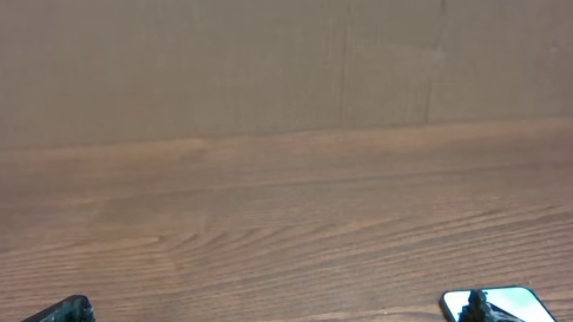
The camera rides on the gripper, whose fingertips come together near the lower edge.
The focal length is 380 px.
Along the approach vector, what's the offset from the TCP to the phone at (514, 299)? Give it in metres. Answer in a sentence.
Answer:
Along the tool axis, the phone at (514, 299) sits beyond the tool tip by 0.159 m.
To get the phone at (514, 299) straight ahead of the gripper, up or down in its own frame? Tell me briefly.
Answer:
Shift down.
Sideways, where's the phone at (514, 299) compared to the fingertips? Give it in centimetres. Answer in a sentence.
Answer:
The arm's lateral step to align the jaws with the phone at (514, 299) is 18.3 cm to the right.
